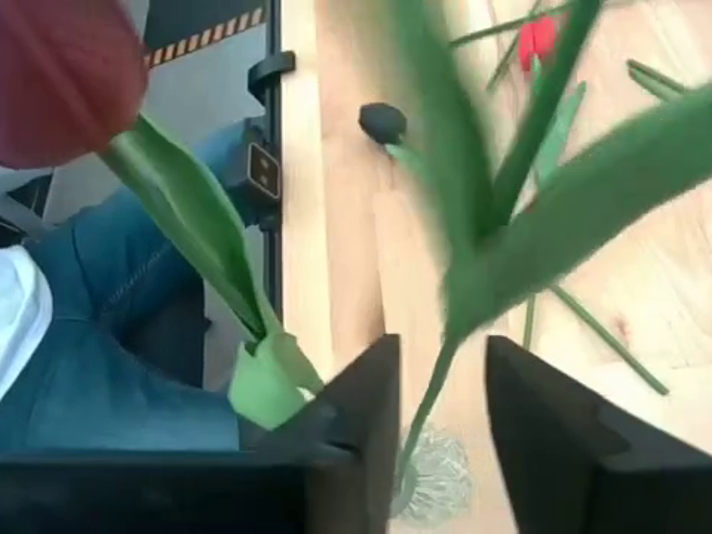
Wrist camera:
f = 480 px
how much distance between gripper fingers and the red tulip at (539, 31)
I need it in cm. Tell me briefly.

Close to 37.0 cm.

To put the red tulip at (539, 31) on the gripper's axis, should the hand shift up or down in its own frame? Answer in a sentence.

Move the gripper up.

